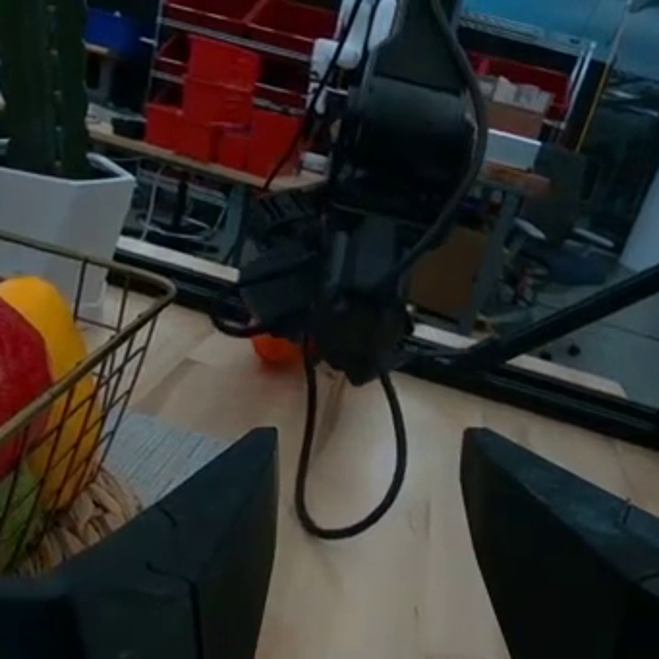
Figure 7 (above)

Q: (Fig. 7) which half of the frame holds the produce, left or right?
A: left
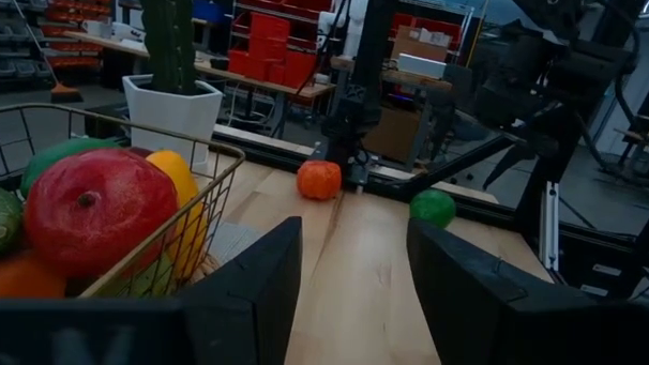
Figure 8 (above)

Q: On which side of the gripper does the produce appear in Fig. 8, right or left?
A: left
